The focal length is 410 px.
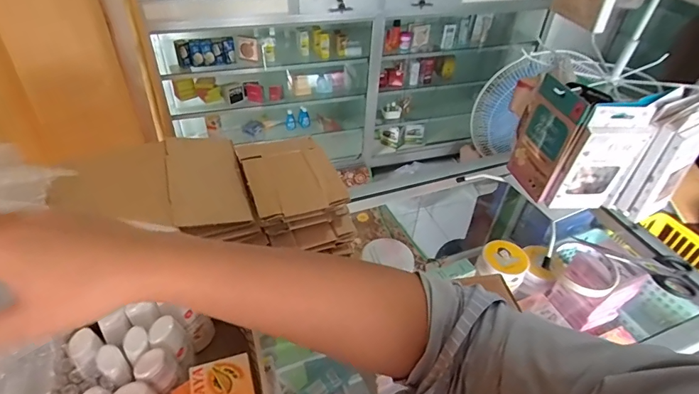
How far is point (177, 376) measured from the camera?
0.38 m

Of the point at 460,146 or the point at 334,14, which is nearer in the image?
the point at 334,14

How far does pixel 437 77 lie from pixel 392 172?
1.742ft

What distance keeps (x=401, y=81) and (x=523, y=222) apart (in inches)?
54.99

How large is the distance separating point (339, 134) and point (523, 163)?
5.119 feet

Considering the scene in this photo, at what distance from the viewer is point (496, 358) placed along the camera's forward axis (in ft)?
0.94

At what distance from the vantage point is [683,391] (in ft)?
0.76

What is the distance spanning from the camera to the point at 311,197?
449 millimetres

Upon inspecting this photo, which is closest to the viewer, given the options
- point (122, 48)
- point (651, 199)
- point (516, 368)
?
point (516, 368)

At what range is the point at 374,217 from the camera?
2.00 metres

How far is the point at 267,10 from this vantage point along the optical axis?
1.73m

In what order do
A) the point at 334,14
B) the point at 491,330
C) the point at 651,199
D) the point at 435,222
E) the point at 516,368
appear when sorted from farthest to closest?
the point at 435,222, the point at 334,14, the point at 651,199, the point at 491,330, the point at 516,368

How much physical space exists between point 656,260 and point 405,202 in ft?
5.01

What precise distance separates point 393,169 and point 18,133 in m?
1.68

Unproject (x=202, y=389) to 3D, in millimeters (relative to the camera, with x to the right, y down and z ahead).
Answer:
(-124, 161, 346)

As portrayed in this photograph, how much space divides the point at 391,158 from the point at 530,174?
173.5cm

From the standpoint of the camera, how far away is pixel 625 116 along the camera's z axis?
1.429 ft

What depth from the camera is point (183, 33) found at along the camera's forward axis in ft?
6.07

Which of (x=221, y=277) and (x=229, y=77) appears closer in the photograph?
(x=221, y=277)

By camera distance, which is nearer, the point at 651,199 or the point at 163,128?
the point at 651,199

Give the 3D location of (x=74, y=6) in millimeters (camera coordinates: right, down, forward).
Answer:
(-407, -281, 610)

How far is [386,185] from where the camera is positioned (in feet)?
7.08

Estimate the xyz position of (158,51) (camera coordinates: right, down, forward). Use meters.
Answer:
(-0.862, -0.657, 1.866)
